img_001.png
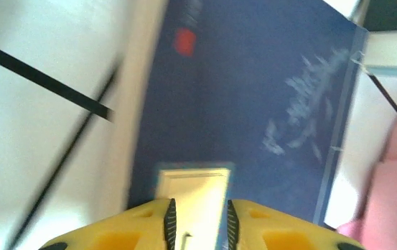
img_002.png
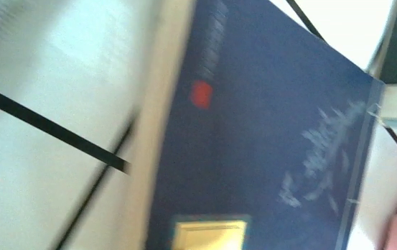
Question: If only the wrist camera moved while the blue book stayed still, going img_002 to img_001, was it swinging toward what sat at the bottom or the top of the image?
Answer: The bottom.

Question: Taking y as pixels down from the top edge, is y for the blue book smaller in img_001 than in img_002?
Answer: Yes.

